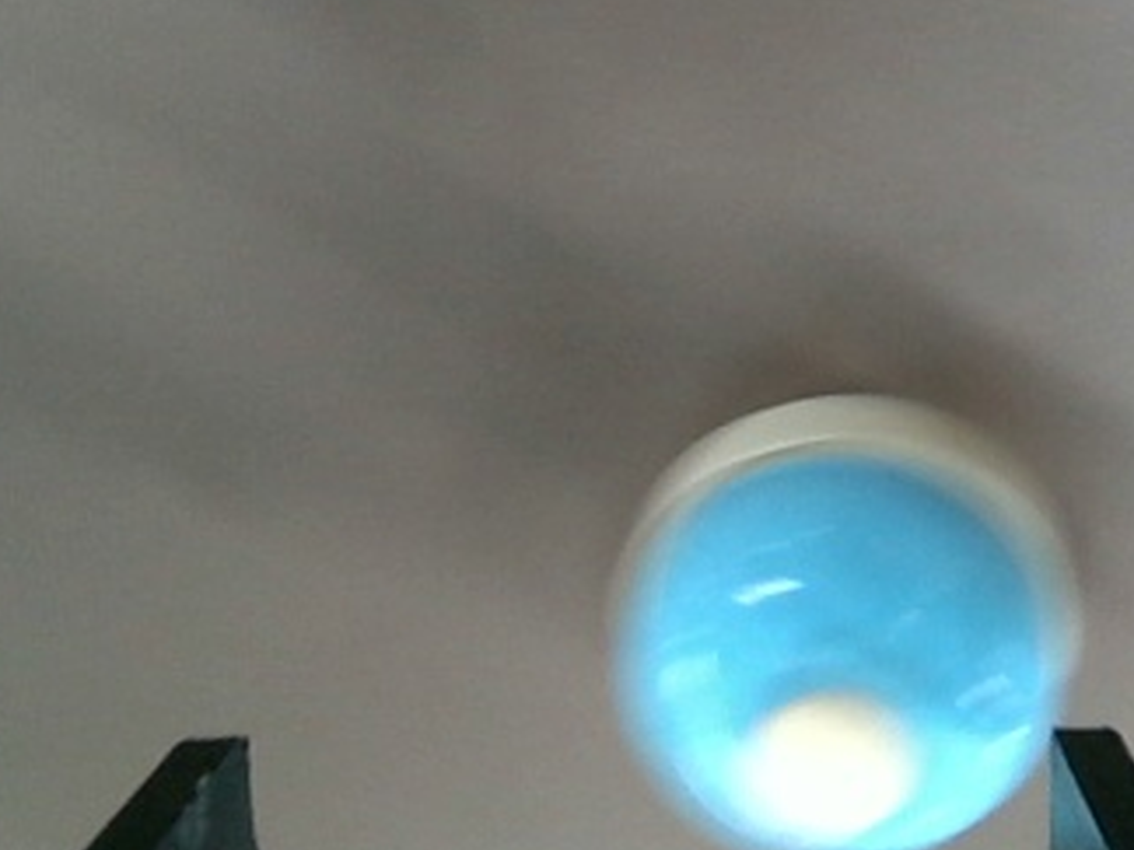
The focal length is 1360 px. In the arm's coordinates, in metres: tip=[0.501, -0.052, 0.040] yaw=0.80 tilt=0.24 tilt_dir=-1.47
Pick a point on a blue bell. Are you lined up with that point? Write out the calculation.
Blue bell: pixel (841, 627)
Going straight down, the gripper lands at: (673, 686)
Offset right in the picture ≈ 0.022 m
Offset up in the picture ≈ 0.010 m
Picture right, in the arm's axes = (cos(yaw), sin(yaw)) = (cos(0.80), sin(0.80)) = (0.697, 0.717)
Picture up, in the arm's axes = (-sin(yaw), cos(yaw)) = (-0.717, 0.697)
Move = offset right · picture right + offset up · picture up = 0.022 · (0.697, 0.717) + 0.010 · (-0.717, 0.697) = (0.008, 0.023) m
New position = tip + move = (0.501, -0.052) + (0.008, 0.023) = (0.509, -0.029) m
Distance to move = √(0.008² + 0.023²) = 0.024 m
Lined up (within 0.02 m)? 0.024 ≥ 0.02, so no
